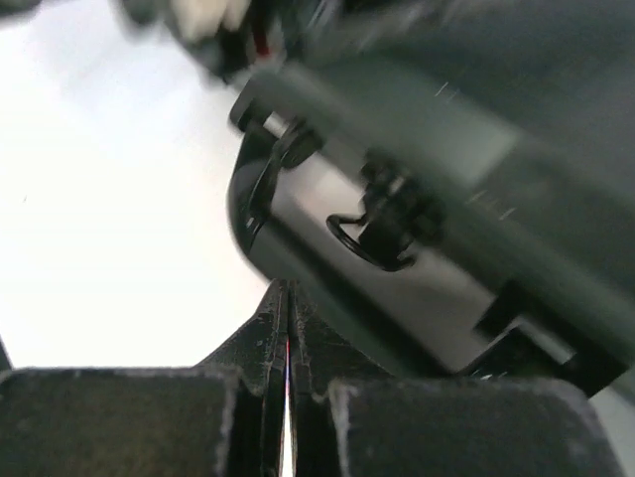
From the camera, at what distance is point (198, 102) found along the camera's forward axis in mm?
235

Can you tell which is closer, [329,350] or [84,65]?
[329,350]

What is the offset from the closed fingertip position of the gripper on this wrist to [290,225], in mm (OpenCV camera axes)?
(-2, -23, 38)

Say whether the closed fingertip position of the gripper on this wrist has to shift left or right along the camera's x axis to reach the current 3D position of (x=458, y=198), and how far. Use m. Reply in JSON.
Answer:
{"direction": "right", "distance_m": 0.046}

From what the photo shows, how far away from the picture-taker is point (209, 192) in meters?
0.219

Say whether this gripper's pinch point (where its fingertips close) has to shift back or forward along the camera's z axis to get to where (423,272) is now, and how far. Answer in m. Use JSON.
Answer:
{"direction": "forward", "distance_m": 0.036}

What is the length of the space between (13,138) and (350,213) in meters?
0.224

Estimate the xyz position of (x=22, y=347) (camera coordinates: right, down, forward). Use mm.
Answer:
(-158, 58, 219)

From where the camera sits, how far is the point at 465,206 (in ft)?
0.361

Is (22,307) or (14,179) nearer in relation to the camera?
(22,307)

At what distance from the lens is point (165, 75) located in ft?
0.805

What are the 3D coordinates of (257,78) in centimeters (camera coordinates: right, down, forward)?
(-2.4, -6.4, 16.9)

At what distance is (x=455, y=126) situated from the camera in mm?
101

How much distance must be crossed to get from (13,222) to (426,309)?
0.236 meters

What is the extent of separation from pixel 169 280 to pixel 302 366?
0.153 m

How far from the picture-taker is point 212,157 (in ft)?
0.736

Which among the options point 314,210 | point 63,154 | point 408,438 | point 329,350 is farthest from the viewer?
point 63,154

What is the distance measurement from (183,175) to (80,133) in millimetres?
79

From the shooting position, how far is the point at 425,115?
0.104m

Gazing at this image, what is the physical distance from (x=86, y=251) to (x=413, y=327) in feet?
0.570

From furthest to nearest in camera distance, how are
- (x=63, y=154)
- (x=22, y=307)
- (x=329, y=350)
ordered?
1. (x=63, y=154)
2. (x=22, y=307)
3. (x=329, y=350)

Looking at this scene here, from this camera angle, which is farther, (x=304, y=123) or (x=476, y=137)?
(x=304, y=123)

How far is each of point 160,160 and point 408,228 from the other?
15.1 cm

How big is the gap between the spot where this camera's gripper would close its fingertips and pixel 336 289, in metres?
0.028

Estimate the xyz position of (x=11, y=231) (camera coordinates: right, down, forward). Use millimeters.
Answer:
(-181, -4, 240)

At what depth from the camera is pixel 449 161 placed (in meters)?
0.104

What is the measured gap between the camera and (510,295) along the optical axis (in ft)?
0.427
